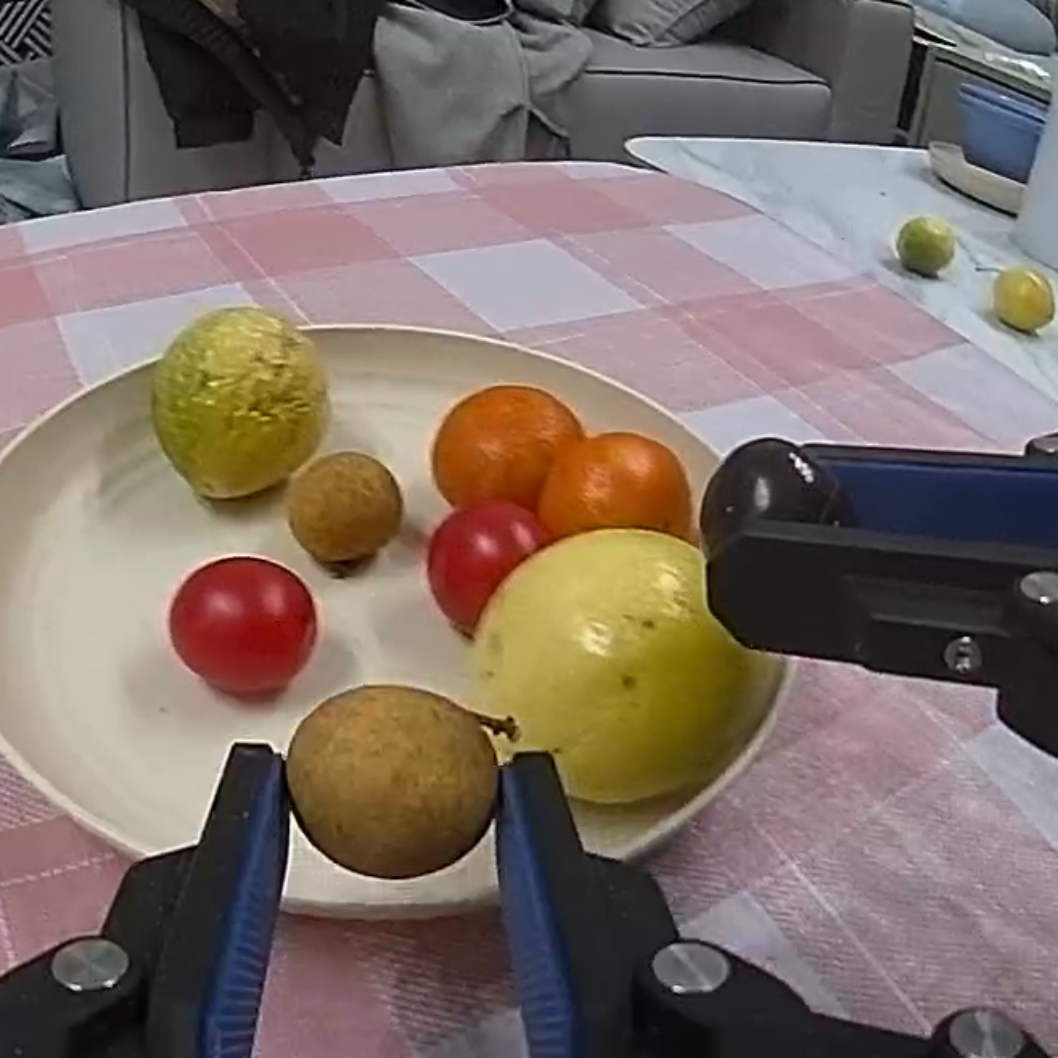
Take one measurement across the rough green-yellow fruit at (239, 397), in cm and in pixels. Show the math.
Physical span ≈ 5.4 cm
Edges: (166, 453), (310, 345)
Span in the image = √((310 − 166)² + (453 − 345)²) = 180 px
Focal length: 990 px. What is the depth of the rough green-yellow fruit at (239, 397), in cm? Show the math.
Distance = focal length × physical span / span in the image = 990 × 5.4 / 180 = 29.7 cm
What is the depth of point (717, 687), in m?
0.191
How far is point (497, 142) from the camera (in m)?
1.431
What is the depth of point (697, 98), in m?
1.576
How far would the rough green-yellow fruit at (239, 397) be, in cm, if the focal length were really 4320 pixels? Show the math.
Distance = focal length × physical span / span in the image = 4320 × 5.4 / 180 = 129.6 cm
